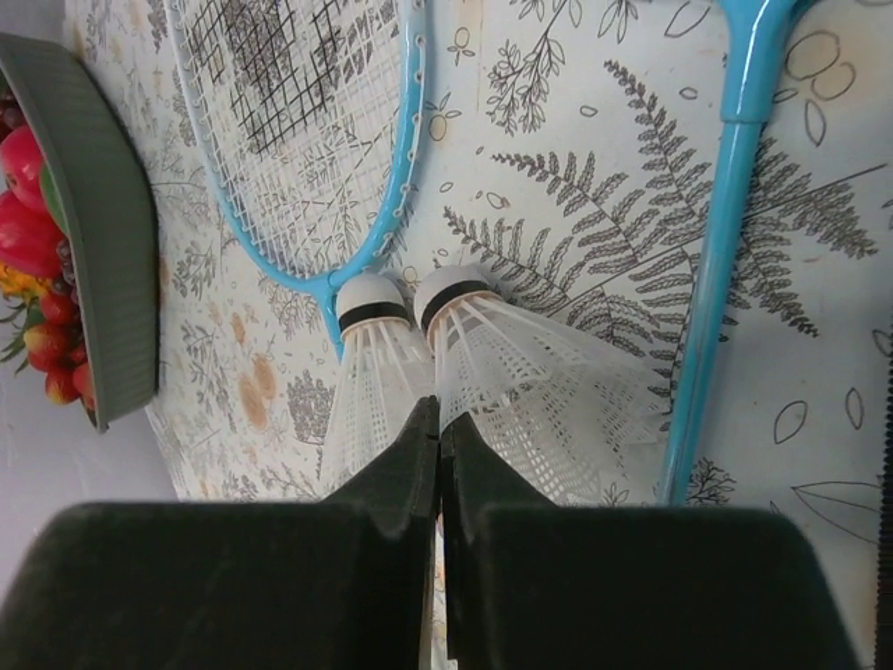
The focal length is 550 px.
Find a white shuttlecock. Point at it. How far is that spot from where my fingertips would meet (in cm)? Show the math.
Where the fingertips would meet: at (441, 411), depth: about 14.9 cm
White shuttlecock: at (556, 398), depth: about 14.4 cm
Ahead = object depth - fingertip depth = 14.4 - 14.9 = -0.5 cm
Right of the fingertips: about 3.0 cm
Down from the fingertips: about -0.4 cm
Distance = sqrt(ahead^2 + right^2 + down^2) = sqrt((-0.5)^2 + 3.0^2 + (-0.4)^2) = 3.1 cm
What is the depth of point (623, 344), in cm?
15.0
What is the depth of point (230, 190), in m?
0.30
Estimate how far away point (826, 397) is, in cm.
11.7
